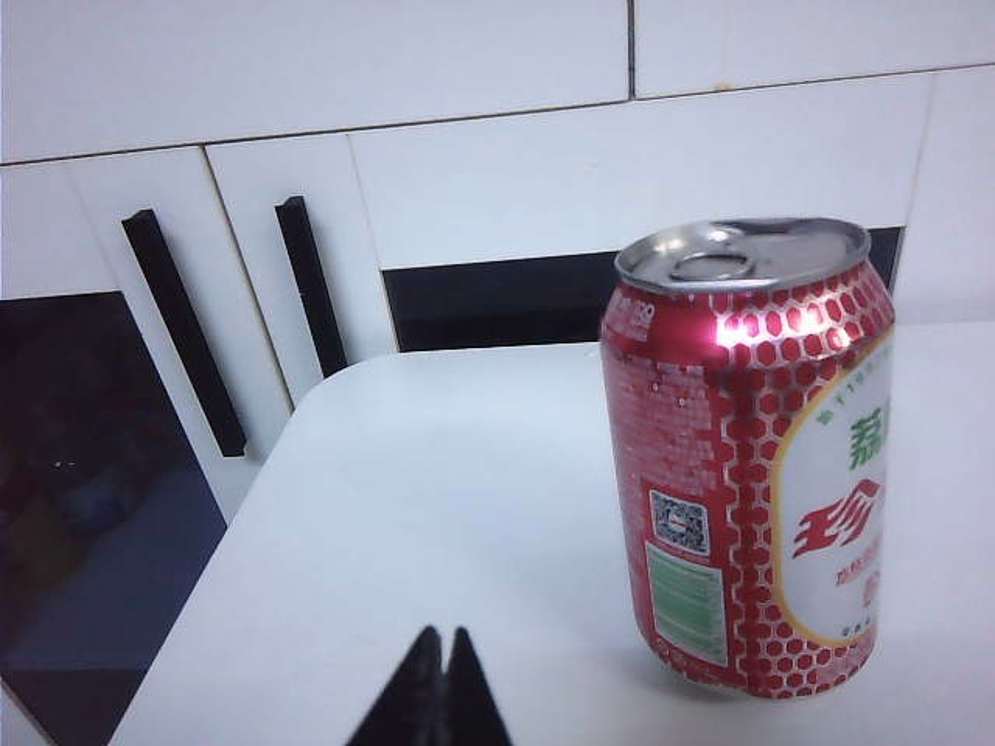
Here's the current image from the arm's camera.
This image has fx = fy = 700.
To tow the handle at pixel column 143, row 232 toward the nearer side edge of the picture, do you pull it right?
A. yes
B. no

B

Suppose a fan blew on the handle from the side that faces the centre of the picture. Which way would it get pushed, left or right?
A. right
B. left

B

